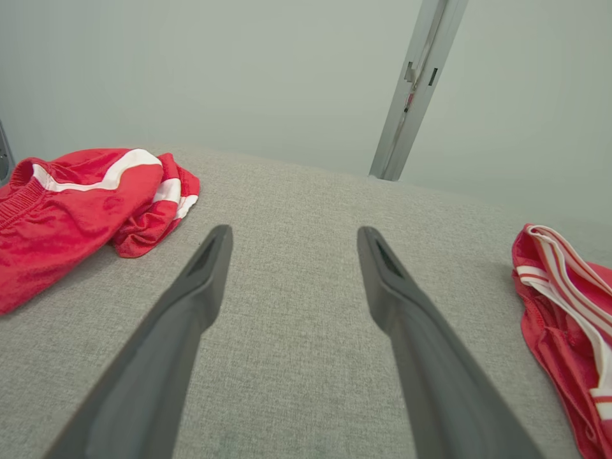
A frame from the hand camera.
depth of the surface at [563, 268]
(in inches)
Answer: approximately 9.6 in
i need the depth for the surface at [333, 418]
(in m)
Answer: approximately 0.177 m
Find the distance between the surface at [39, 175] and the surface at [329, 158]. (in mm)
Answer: approximately 604 mm
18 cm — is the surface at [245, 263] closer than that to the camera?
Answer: no
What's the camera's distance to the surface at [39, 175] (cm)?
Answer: approximately 24.6 cm
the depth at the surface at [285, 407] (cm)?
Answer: approximately 17.6 cm
